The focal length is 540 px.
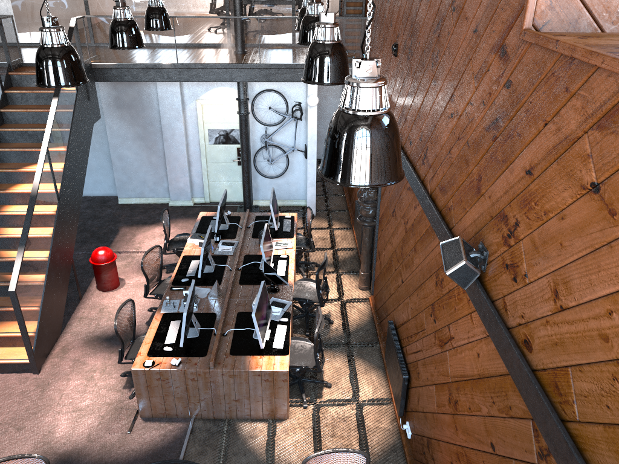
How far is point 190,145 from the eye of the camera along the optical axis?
11.2 meters

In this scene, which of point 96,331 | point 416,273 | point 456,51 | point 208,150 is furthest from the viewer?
point 208,150

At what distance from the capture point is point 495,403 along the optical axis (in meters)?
3.37

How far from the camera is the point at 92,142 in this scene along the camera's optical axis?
37.5 feet

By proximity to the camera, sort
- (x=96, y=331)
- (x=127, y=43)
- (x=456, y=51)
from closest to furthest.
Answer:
(x=456, y=51), (x=127, y=43), (x=96, y=331)

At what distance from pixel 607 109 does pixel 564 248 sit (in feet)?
2.18

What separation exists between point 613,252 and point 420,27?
375cm

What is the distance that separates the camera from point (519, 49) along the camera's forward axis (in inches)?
117

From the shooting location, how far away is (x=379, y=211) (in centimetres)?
773

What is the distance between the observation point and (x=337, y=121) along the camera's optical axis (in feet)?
8.42

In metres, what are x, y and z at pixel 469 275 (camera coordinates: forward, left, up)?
(3.50, -1.04, -0.29)

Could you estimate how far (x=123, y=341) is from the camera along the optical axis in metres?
6.37

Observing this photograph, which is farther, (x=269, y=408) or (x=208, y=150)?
(x=208, y=150)

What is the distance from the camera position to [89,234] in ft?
34.0

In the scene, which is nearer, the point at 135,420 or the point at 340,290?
the point at 135,420

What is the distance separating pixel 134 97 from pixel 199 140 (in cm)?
150

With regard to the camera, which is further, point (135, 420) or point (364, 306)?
point (364, 306)

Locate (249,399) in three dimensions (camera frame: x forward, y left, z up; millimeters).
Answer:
(6125, 687, -1910)

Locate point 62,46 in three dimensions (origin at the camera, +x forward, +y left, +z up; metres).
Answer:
(4.64, 2.14, 1.60)

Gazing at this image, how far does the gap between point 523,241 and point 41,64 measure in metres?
4.15

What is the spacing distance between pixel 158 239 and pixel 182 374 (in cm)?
471

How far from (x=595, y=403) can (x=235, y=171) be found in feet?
32.2

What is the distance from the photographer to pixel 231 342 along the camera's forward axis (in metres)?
6.34
